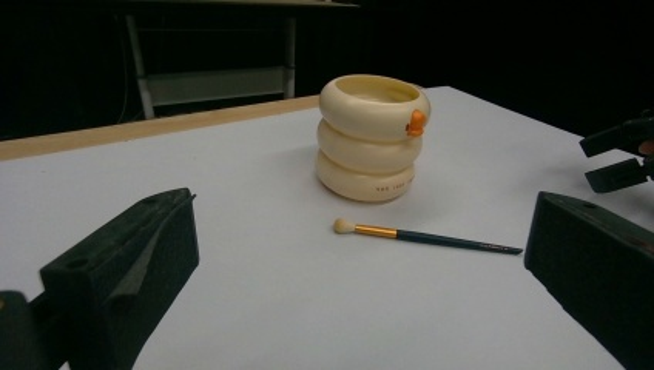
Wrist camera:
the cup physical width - 9.5 centimetres
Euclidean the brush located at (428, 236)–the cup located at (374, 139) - 9.5 centimetres
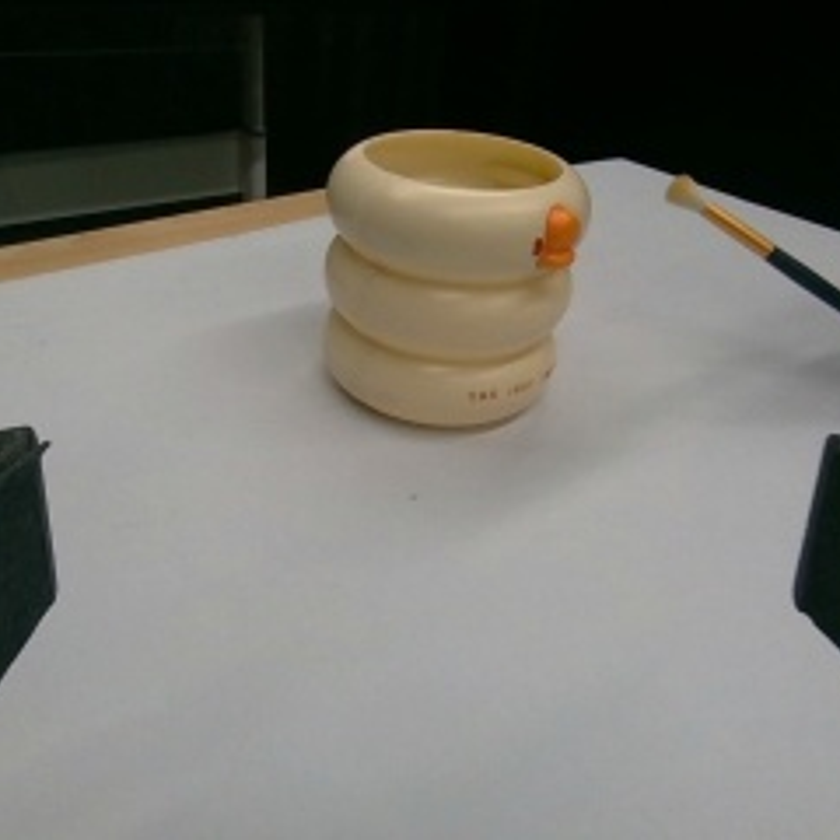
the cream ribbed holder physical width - 9.6 centimetres
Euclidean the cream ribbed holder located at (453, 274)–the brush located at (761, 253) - 16.3 centimetres
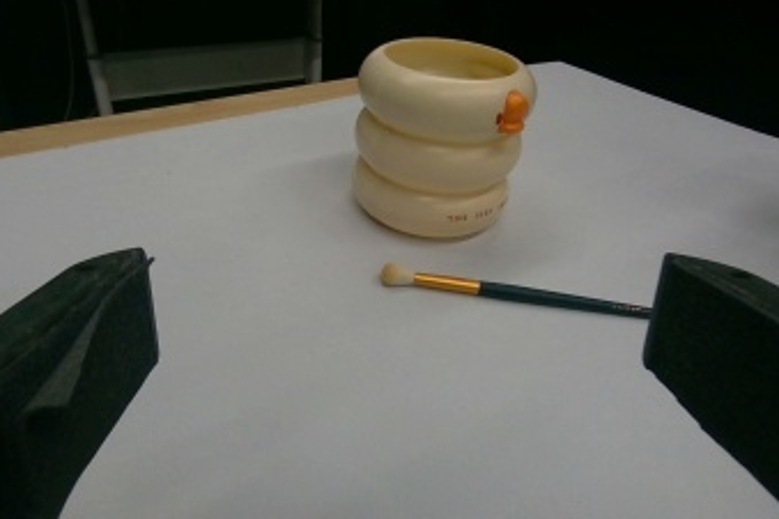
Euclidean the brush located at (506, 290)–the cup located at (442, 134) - 9.1 centimetres
